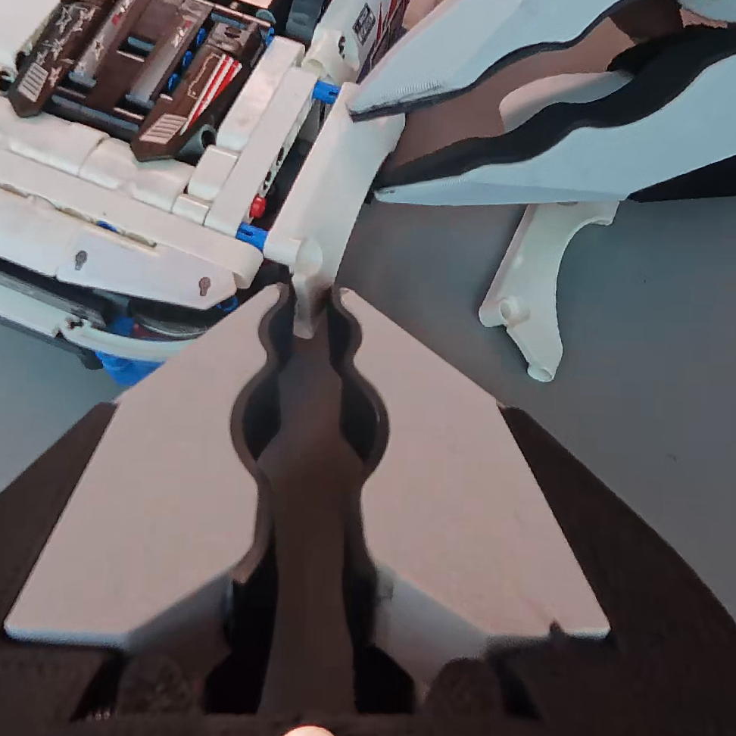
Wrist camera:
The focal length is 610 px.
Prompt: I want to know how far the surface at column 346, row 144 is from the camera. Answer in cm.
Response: 15.0

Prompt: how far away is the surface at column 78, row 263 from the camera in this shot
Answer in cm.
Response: 12.8

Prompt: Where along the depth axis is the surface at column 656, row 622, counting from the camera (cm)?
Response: 7.0

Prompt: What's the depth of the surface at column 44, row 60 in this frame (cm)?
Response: 14.2

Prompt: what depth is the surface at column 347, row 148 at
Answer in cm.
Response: 15.0

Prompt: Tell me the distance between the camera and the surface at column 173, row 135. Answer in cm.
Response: 13.9

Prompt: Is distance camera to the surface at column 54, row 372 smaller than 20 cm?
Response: yes

